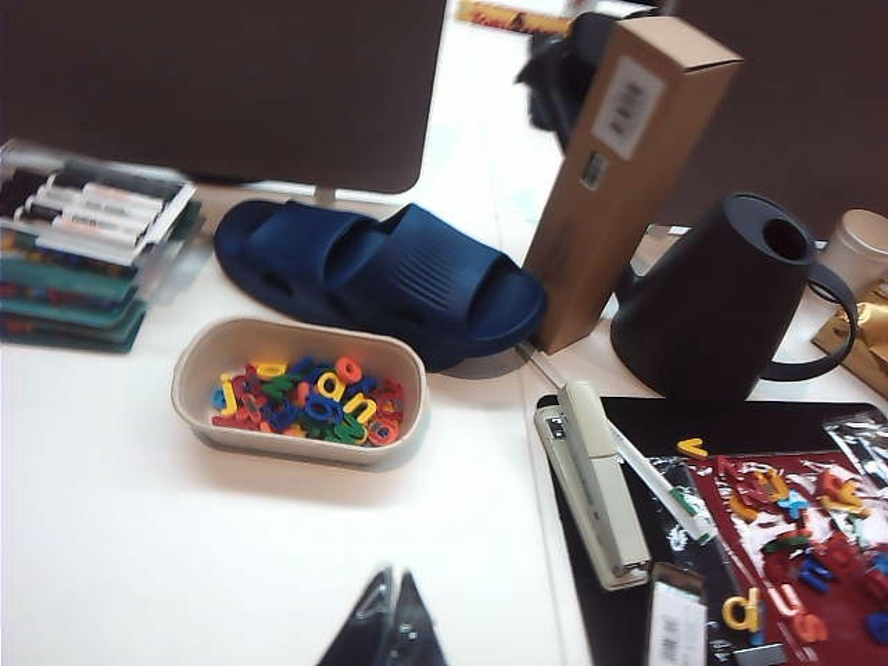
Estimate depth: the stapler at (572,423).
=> It's roughly 51.0 cm from the lens.
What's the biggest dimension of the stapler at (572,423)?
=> 15.4 cm end to end.
